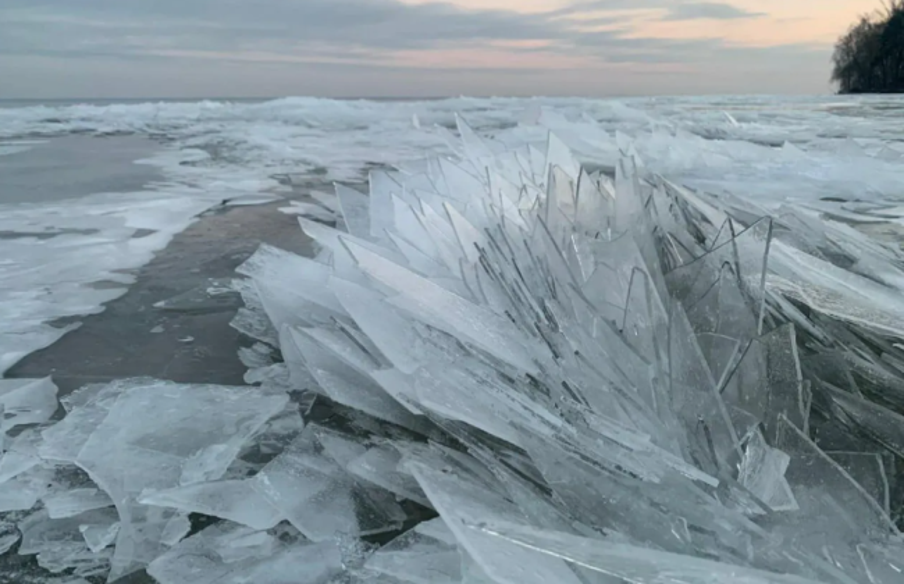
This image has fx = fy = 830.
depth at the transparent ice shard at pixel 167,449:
147 centimetres
